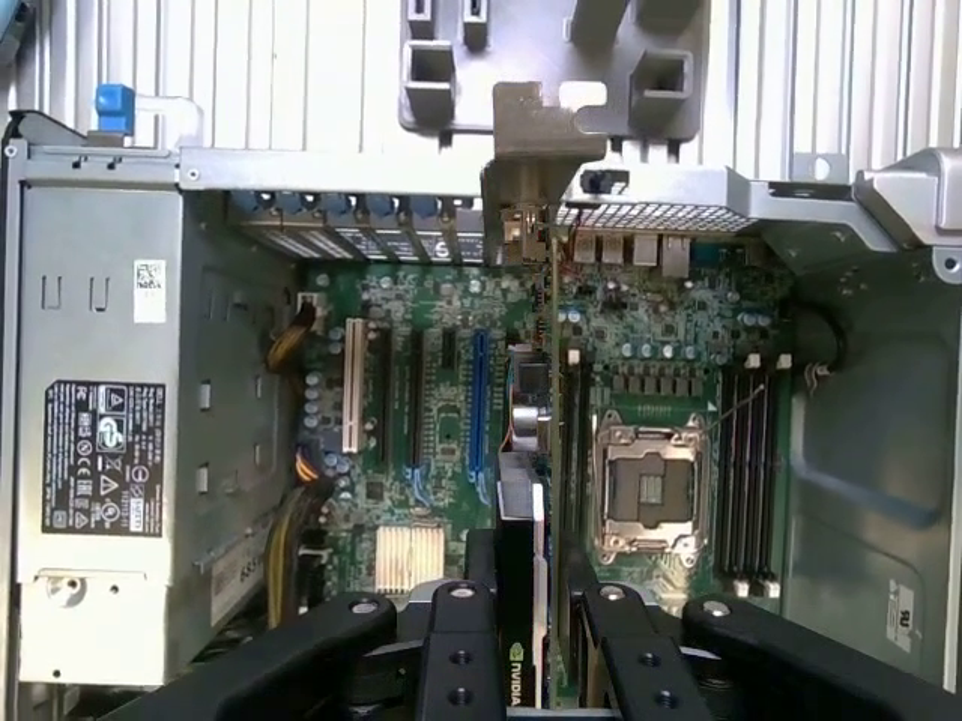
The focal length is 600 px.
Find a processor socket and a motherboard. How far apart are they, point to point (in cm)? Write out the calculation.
Processor socket: pixel (650, 469), depth ≈ 38.8 cm
Motherboard: pixel (406, 413), depth ≈ 38.9 cm
Gap in the image plane ≈ 16.3 cm
Depth gap = 38.9 − 38.8 = 0.1 cm
Distance = √(gap in the image plane² + depth gap²) = √(16.3² + 0.1²) = 16.3 cm
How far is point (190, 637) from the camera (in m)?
0.271
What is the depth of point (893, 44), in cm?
40.3
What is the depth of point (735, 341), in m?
0.389
